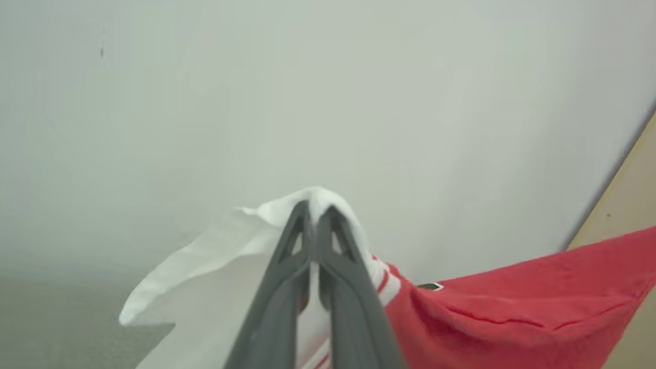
Q1. What's the distance to the spot at [61, 92] from the camera position, in inches? Tell me briefly.
A1. 13.4 inches from the camera.

Q2. Please give distance of the spot at [163, 115] from the spot at [64, 67]. Measure in inches. Answer in a sentence.
A2. It's about 4.3 inches.

Q3. Give me the range from the camera to the spot at [67, 25]. Measure in inches. Tell me briefly.
A3. 12.6 inches or so.

Q4. Give the 3D distance separating the spot at [31, 173] and the spot at [306, 13]. Measure in inches. Tell me briefly.
A4. Approximately 14.5 inches.

